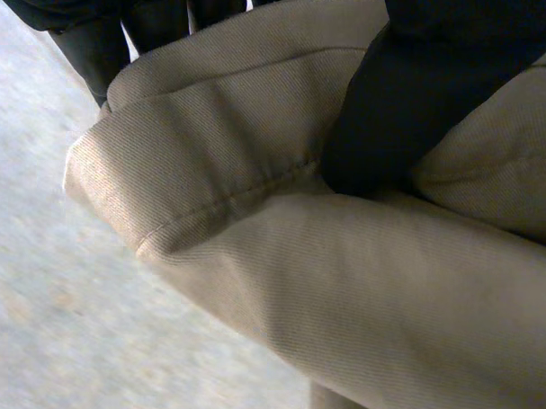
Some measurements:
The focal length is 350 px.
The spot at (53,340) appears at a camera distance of 52 centimetres.
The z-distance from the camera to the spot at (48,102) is 59 centimetres.
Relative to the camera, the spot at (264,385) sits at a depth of 58 centimetres.
